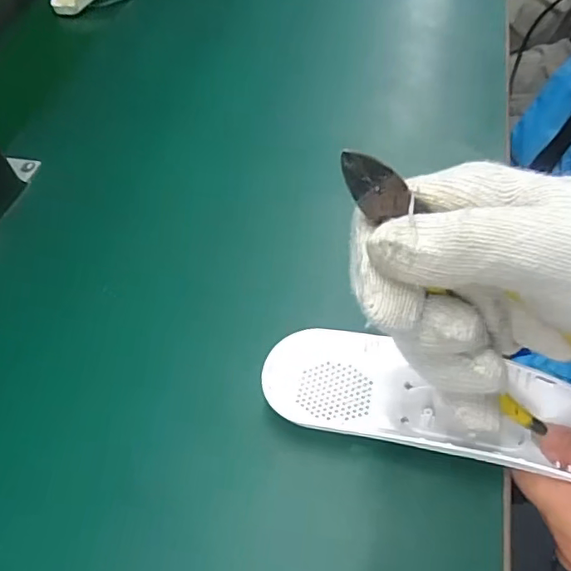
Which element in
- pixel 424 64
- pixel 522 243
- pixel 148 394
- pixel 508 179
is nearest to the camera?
pixel 522 243

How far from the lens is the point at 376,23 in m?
0.781

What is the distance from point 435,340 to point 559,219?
0.061 meters

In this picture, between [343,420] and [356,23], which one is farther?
[356,23]

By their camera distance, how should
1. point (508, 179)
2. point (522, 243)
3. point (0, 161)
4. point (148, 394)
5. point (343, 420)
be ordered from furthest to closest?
point (148, 394) → point (0, 161) → point (343, 420) → point (508, 179) → point (522, 243)

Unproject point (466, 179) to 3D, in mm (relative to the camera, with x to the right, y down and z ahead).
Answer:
(71, -41, 210)

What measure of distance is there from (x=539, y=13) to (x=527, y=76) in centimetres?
9.9

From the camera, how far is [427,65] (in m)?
0.830

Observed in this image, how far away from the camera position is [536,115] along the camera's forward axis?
2.515 ft

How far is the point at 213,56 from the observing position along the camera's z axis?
0.728 meters

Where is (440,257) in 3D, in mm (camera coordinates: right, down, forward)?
(55, -10, 192)

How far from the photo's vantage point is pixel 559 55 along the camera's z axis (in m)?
0.757

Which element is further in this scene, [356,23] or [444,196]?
[356,23]

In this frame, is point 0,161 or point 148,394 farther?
point 148,394

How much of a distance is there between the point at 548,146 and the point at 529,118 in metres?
0.053

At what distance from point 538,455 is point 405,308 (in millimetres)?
114

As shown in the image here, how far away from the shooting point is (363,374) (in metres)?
0.281

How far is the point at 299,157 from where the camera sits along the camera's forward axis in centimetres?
83.8

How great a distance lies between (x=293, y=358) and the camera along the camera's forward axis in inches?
11.03

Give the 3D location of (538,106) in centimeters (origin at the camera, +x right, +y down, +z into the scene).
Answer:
(35.8, -25.3, 76.3)

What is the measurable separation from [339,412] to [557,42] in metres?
0.739

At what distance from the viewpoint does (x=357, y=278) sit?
210mm

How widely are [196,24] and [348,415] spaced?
616 millimetres
